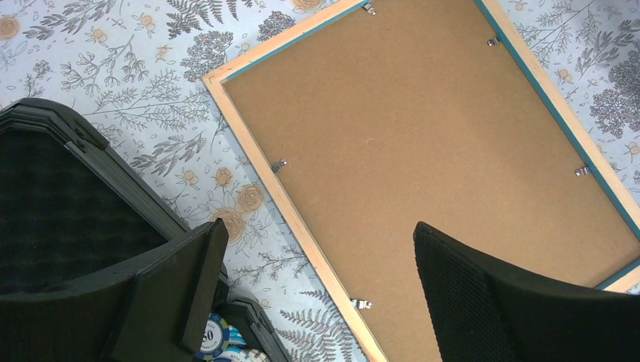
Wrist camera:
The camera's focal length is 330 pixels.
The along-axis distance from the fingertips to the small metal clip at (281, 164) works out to 16.5 cm.
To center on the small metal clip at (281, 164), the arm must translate left.
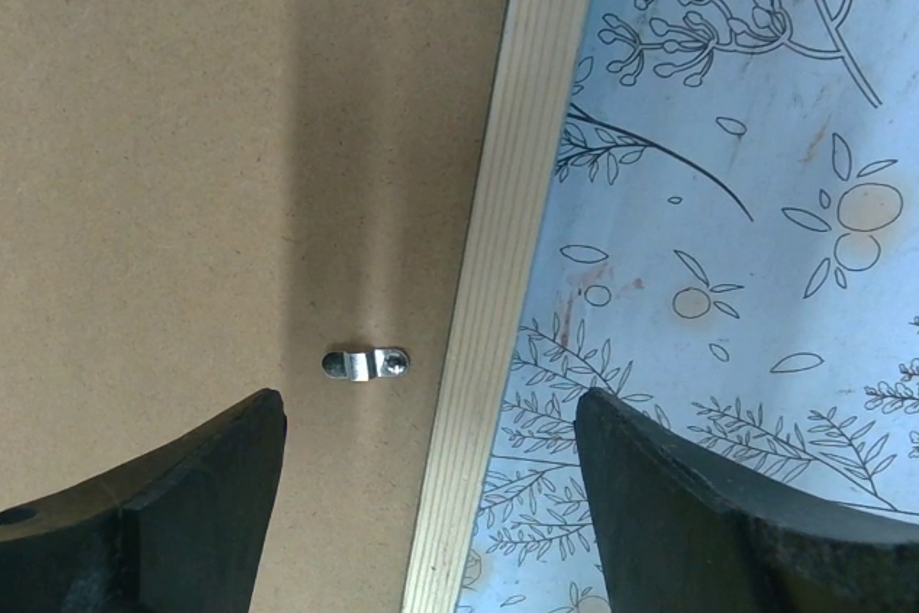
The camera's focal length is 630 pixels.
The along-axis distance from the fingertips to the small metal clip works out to 1.6 cm.
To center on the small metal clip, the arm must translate left.
